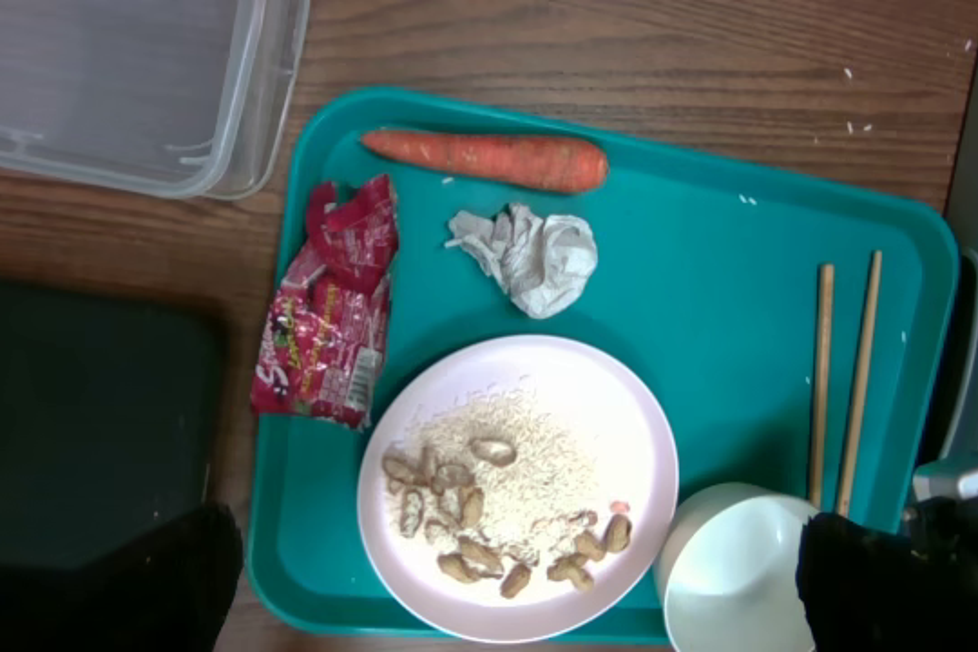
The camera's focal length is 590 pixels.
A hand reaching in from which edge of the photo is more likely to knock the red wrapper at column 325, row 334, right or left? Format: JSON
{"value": "left"}

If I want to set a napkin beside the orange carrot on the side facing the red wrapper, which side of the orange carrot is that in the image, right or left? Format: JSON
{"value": "left"}

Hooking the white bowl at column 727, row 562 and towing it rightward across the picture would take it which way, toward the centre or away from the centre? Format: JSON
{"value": "away from the centre"}

